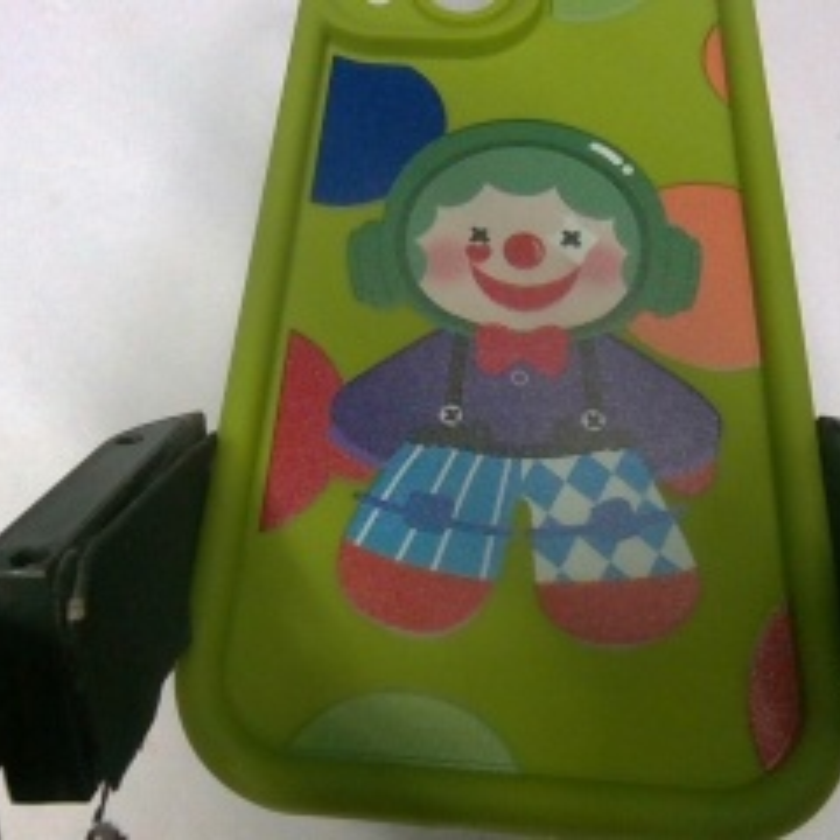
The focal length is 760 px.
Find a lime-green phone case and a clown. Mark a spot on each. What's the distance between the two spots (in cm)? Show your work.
Lime-green phone case: at (523, 645), depth ≈ 7.8 cm
Clown: at (516, 411), depth ≈ 8.6 cm
Difference in the image plane ≈ 2.4 cm
Depth difference = 8.6 − 7.8 = 0.8 cm
Distance = √(difference in the image plane² + depth difference²) = √(2.4² + 0.8²) = 2.5 cm
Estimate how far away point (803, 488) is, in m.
0.08
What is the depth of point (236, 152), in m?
0.16
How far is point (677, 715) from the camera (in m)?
0.07
